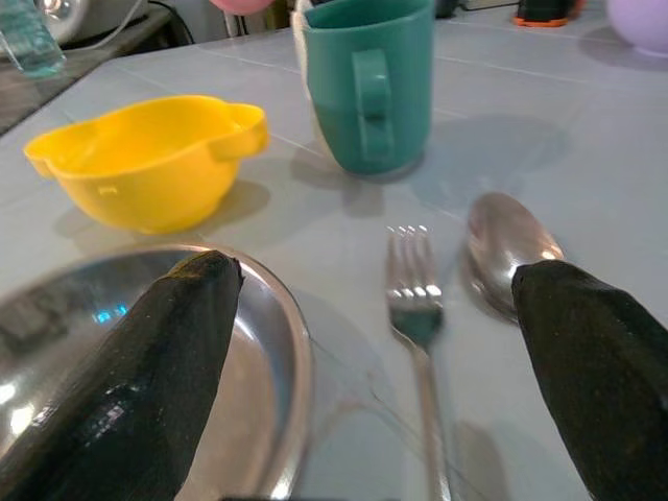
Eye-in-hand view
- gripper aperture needed for the bowl at (149, 167)? Reply in plain English.
- 109 millimetres wide.
- depth of the spoon
Reply in plain English.
- 180 millimetres from the camera.
- How far off is the round shiny steel plate from whoever took this picture? Reply in plain English.
- Depth: 188 millimetres.
